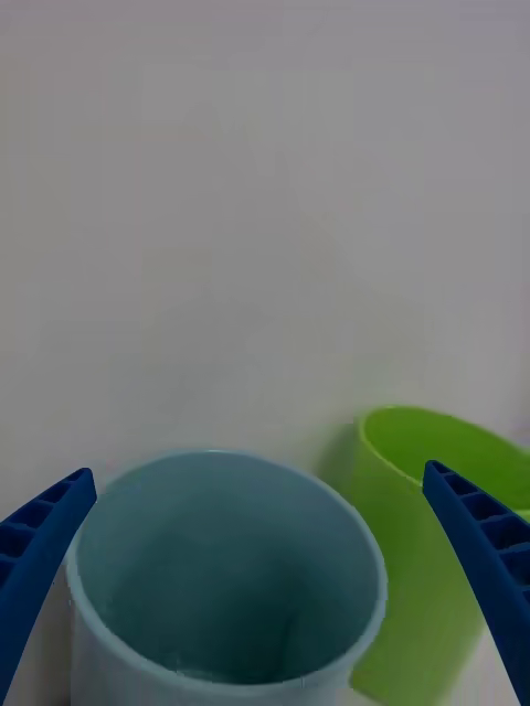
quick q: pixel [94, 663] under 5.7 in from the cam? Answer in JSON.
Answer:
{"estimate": false}
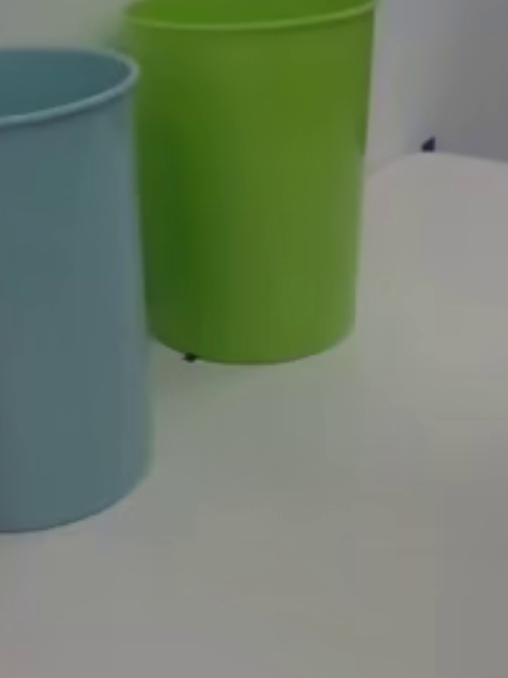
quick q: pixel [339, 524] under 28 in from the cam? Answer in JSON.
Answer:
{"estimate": true}
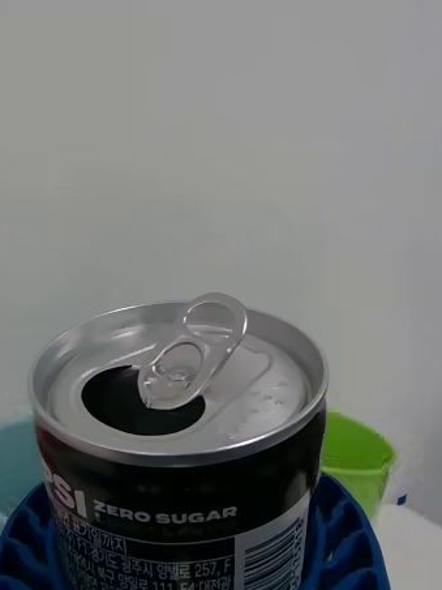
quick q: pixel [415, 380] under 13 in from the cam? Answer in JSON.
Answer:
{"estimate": false}
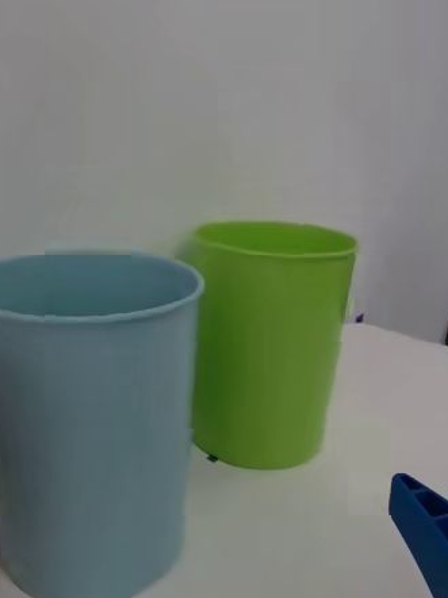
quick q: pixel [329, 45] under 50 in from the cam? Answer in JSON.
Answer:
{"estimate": true}
